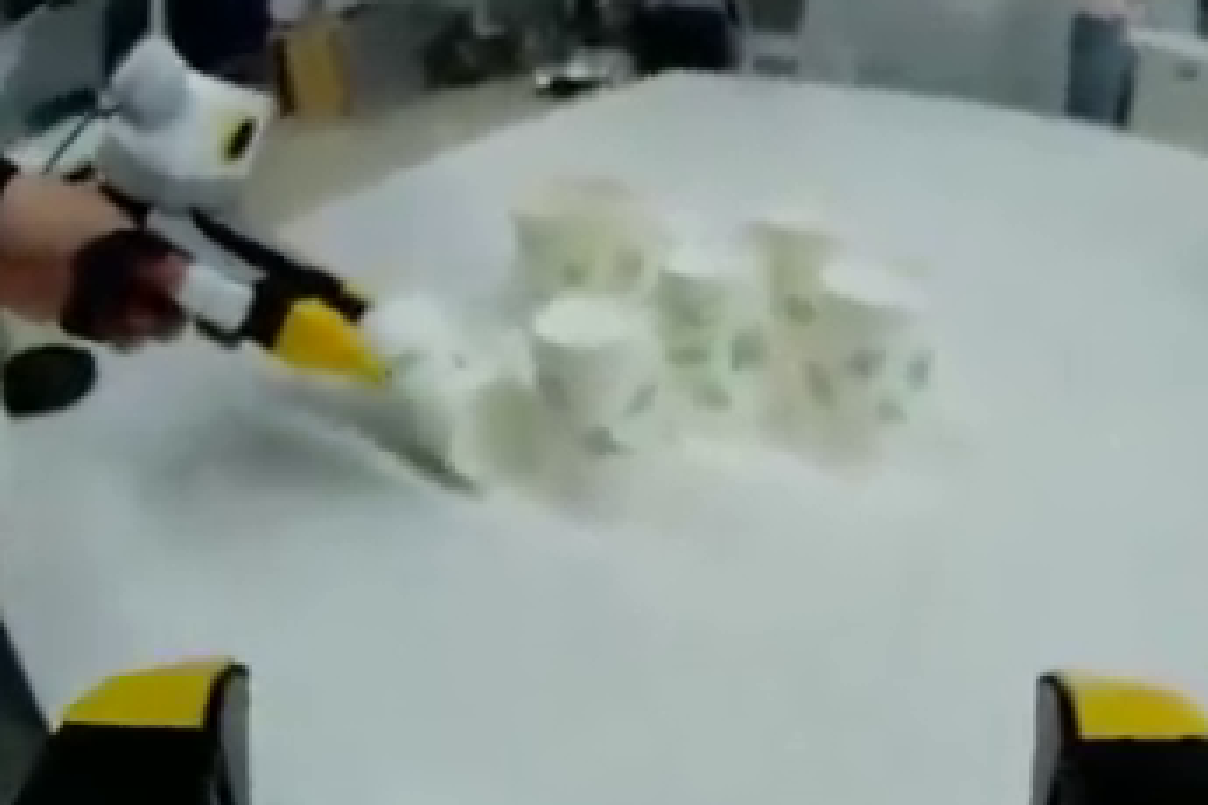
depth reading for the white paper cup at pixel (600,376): 28.8 cm
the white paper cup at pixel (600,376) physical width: 4.9 cm
